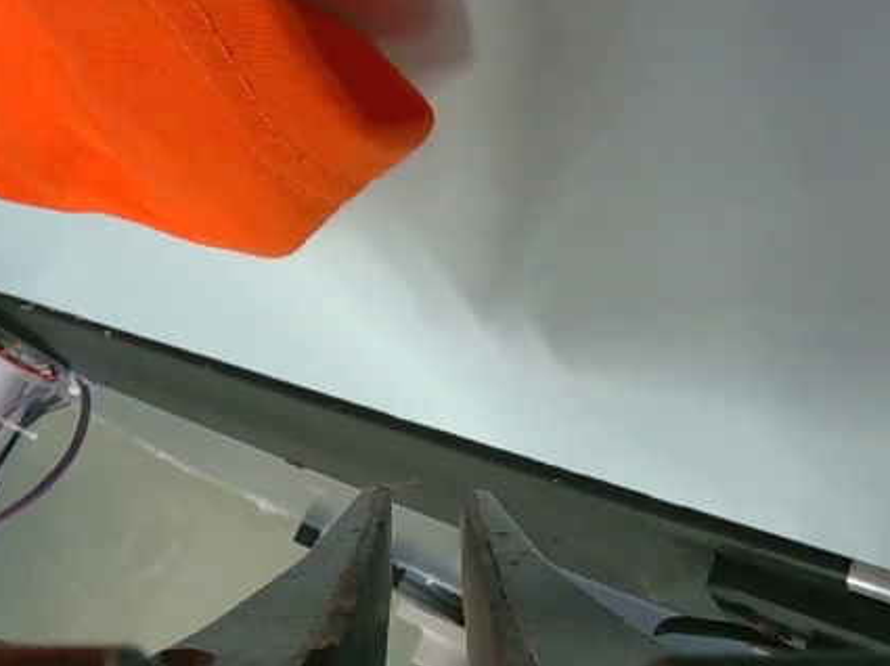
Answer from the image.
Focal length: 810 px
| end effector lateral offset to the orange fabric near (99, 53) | 3.3 cm to the left |
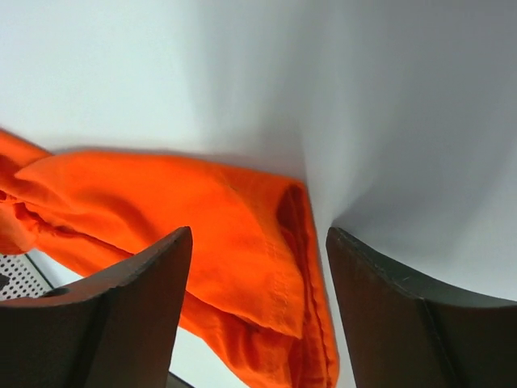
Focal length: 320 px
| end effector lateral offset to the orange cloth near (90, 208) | 12.5 cm to the left |
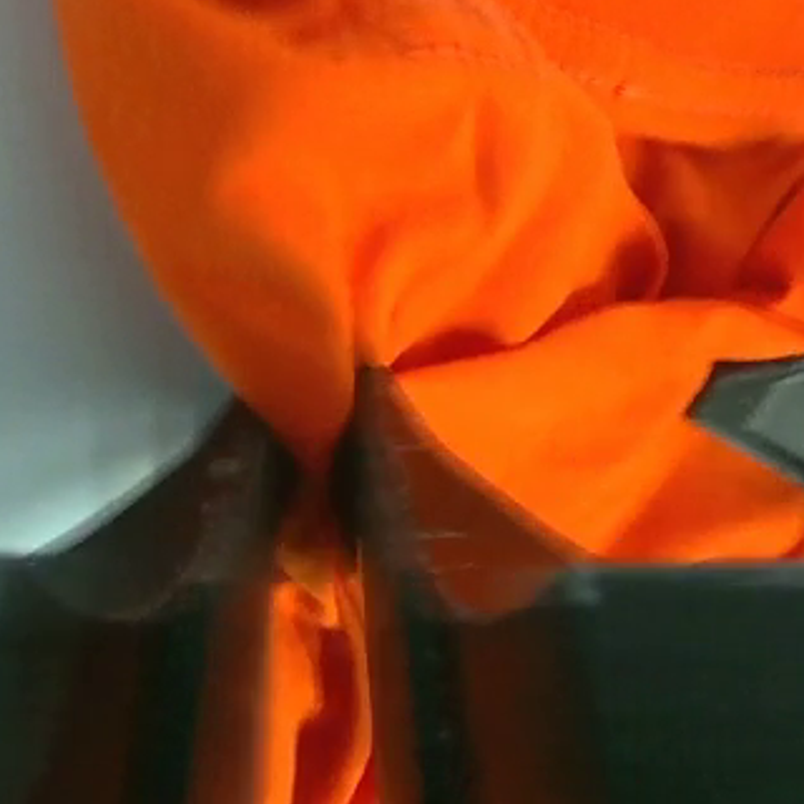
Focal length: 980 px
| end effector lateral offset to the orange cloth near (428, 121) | 1.5 cm to the right |
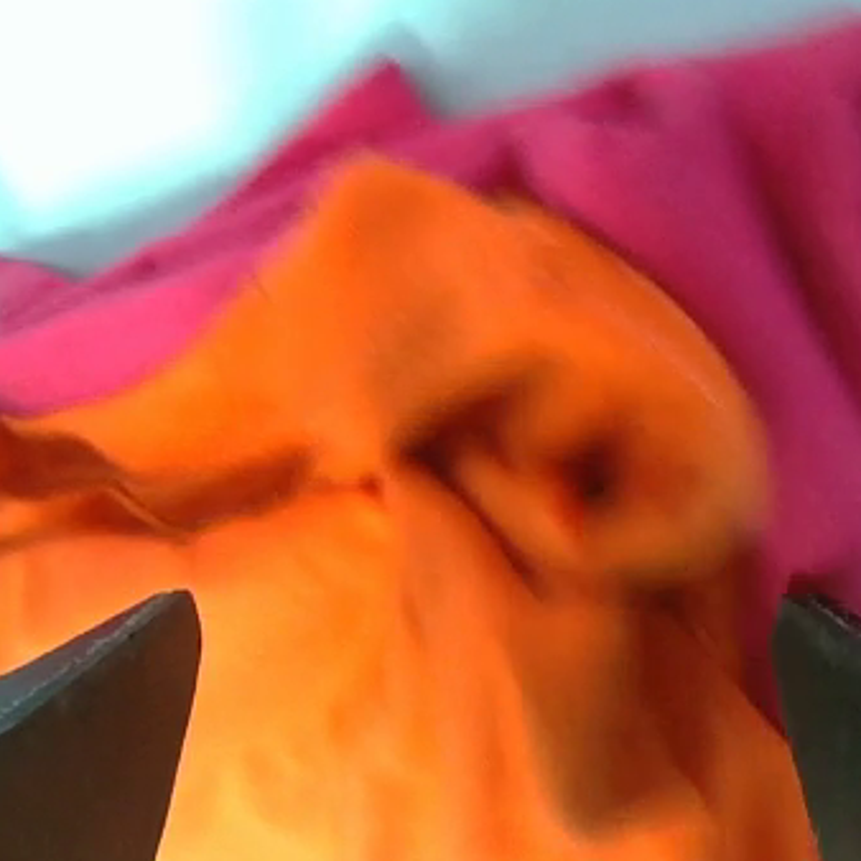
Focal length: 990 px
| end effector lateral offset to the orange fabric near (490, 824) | 0.3 cm to the right |
